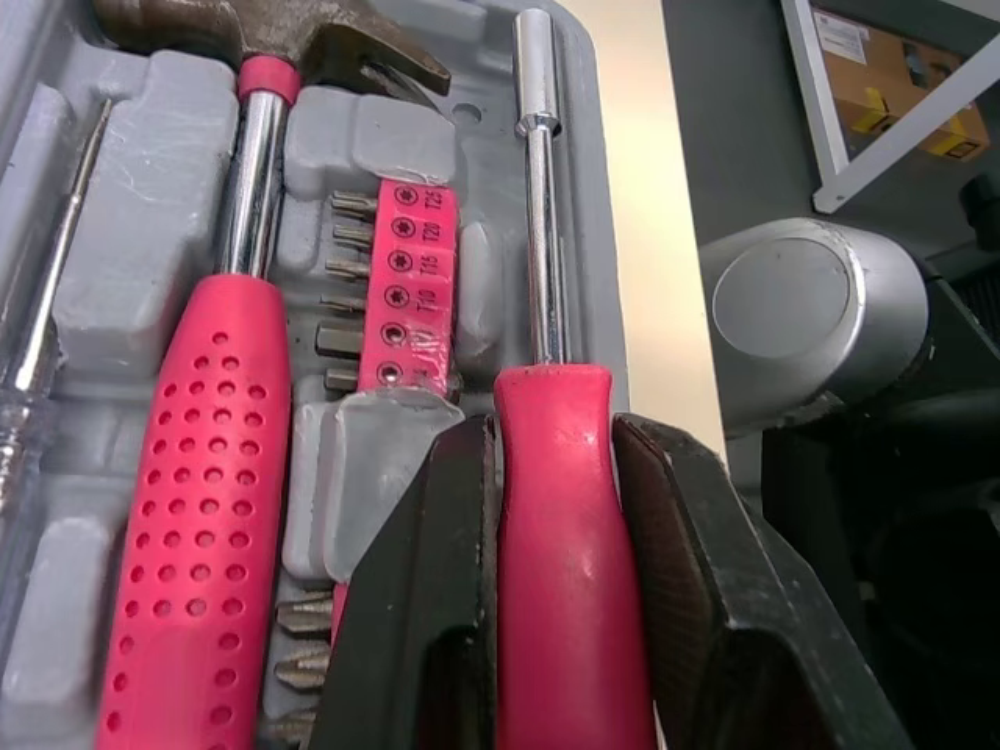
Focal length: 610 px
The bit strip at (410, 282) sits 113 mm from the camera.
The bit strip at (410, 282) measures 16 mm across.
